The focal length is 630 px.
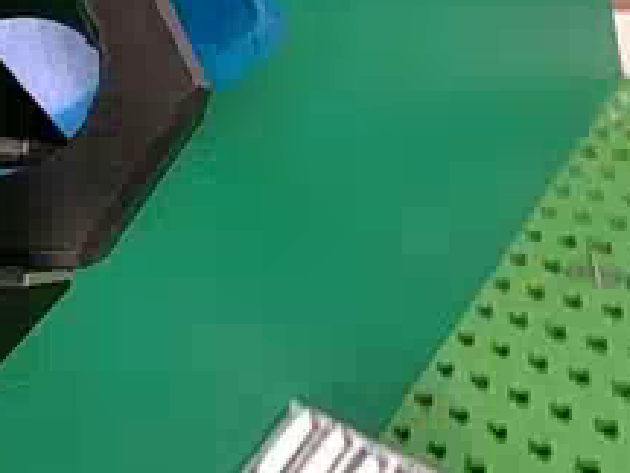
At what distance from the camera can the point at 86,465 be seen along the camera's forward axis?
491 millimetres

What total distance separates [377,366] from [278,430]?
161mm

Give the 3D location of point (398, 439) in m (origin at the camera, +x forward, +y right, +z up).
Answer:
(0.741, 0.097, -0.236)

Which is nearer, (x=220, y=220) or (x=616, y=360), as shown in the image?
(x=220, y=220)

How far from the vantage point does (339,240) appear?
0.65 metres

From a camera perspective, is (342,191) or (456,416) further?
(456,416)

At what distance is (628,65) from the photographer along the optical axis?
1366 mm

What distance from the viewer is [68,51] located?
40.7 cm

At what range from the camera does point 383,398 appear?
2.442 feet

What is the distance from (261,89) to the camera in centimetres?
54.2

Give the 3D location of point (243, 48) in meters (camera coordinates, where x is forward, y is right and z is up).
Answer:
(0.405, -0.046, 0.122)

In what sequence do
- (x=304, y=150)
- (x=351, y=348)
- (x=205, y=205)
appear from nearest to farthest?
(x=205, y=205) → (x=304, y=150) → (x=351, y=348)

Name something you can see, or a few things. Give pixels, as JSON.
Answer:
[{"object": "nut", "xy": [147, 45]}]

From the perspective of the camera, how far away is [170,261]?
0.51m

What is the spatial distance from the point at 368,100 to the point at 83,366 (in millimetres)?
368

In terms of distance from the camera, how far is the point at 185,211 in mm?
511

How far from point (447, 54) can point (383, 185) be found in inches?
7.05

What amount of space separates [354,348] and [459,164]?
0.26m
